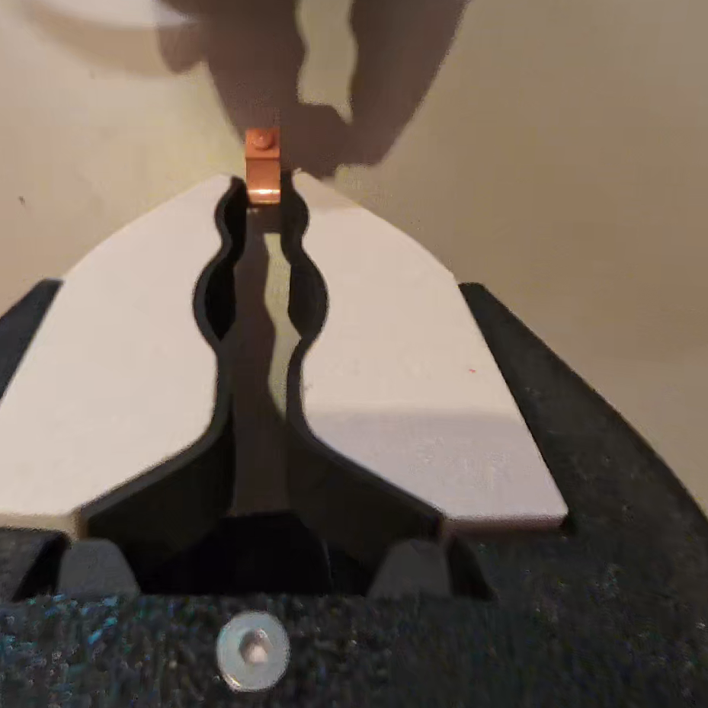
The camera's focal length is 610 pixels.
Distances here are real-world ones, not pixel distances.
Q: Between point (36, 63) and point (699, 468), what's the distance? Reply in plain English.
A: Roughly 0.191 metres in a straight line.
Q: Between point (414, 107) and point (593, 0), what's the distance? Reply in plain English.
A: Roughly 0.057 metres in a straight line.
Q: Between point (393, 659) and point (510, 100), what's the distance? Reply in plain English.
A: Roughly 0.141 metres in a straight line.
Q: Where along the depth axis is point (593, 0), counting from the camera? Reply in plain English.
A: Its depth is about 0.160 metres.
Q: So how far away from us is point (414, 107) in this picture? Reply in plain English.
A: 0.154 metres or so.
